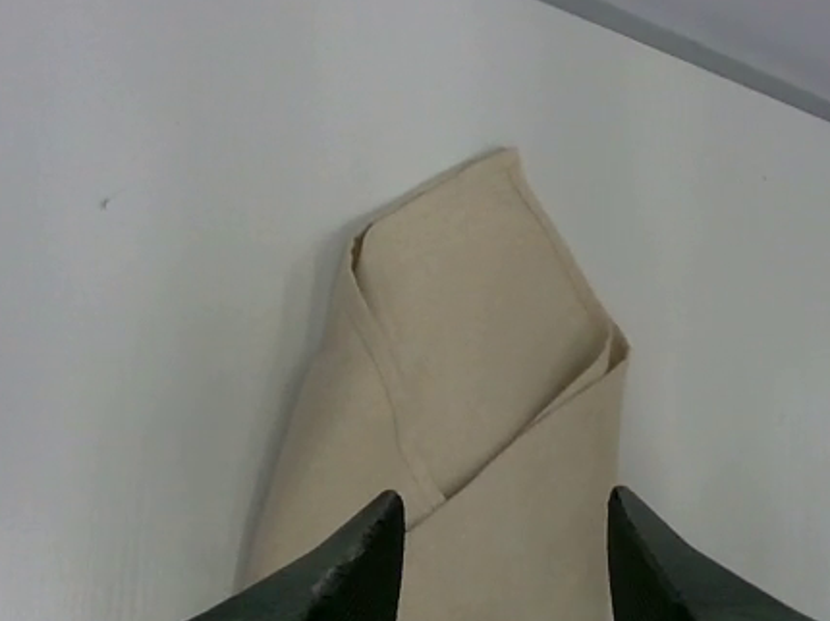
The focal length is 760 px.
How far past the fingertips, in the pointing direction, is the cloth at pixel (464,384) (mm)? 218 millimeters along the approach axis.
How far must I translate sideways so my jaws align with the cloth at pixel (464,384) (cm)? Something like 2.3 centimeters left.
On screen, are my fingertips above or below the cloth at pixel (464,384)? In the frame, the fingertips are below the cloth at pixel (464,384).
